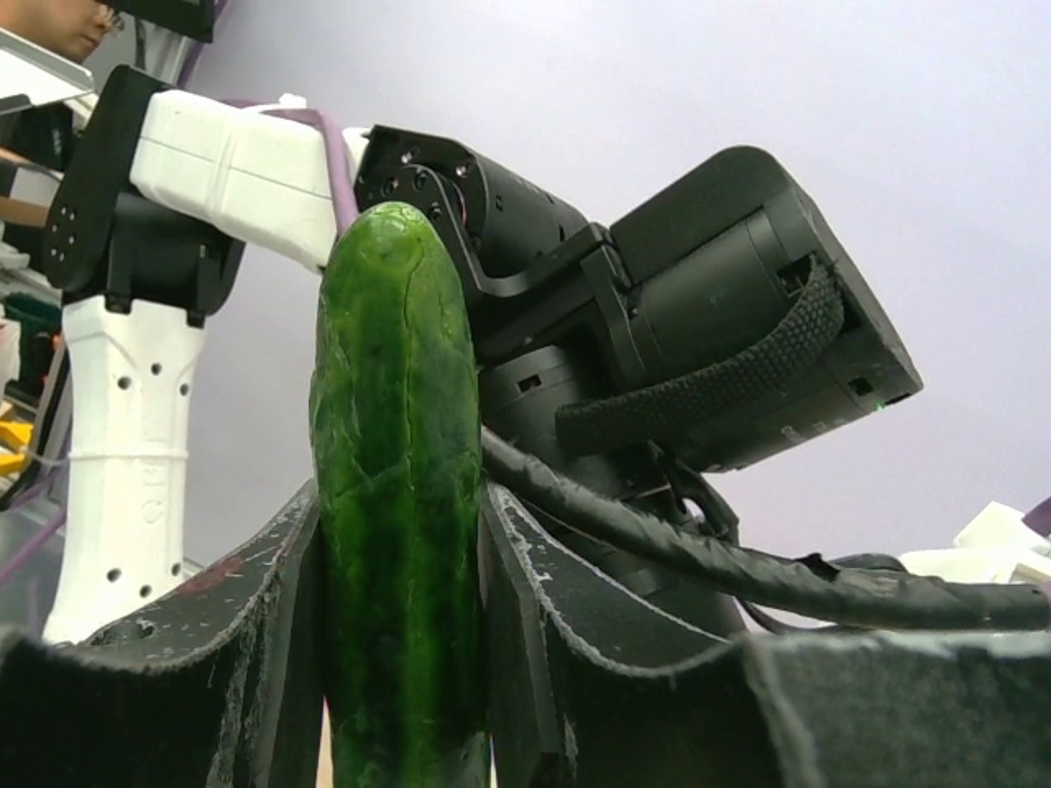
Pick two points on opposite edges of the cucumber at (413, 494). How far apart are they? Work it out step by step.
Real size ≈ 2.6 cm
Endpoints: (317, 500), (481, 490)
Apparent size = √((481 - 317)² + (500 - 490)²) = 164 px
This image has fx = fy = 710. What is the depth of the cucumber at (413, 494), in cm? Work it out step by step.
Distance from the camera = focal length × real size / apparent size = 710 × 2.6 / 164 = 11.3 cm
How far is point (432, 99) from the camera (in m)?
0.556
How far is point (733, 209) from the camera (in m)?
0.168
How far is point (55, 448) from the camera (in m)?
0.700
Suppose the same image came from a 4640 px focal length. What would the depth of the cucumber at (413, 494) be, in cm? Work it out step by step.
Distance from the camera = focal length × real size / apparent size = 4640 × 2.6 / 164 = 73.6 cm
